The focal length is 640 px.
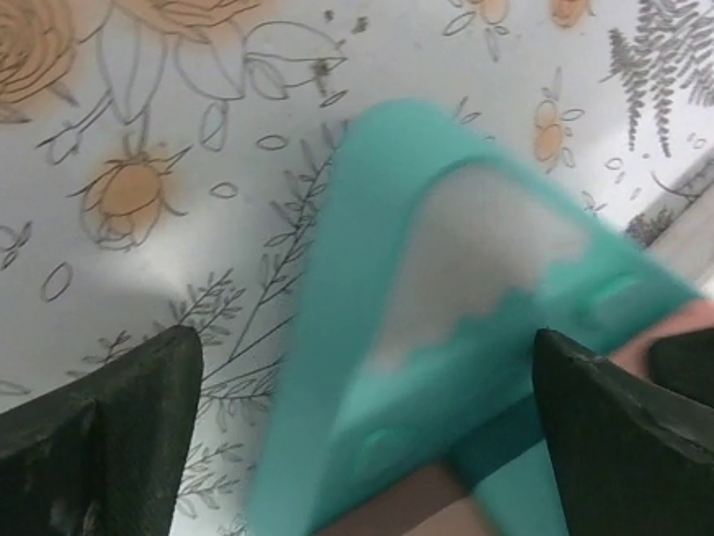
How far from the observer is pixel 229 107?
13.8cm

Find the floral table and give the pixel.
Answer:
[87, 111]

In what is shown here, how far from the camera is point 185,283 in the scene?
0.483 ft

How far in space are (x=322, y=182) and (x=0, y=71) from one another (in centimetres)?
7.4

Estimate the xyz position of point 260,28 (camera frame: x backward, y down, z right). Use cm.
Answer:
(-13.5, -5.1, -2.1)

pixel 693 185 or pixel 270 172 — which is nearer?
pixel 270 172

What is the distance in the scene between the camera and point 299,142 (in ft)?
0.497

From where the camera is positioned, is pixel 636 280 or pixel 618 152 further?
pixel 618 152

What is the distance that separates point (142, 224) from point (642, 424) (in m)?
0.103

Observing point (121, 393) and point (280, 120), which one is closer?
point (121, 393)

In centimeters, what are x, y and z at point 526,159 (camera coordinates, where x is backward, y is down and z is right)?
(-20.2, -3.4, 5.4)

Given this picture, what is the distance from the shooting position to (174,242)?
14.2cm

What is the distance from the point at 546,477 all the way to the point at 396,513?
0.036 m

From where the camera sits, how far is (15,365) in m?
0.131

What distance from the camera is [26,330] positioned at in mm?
130

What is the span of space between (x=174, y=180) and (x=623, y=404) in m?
0.097

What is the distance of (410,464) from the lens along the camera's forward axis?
0.153 metres

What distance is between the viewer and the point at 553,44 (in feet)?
0.624
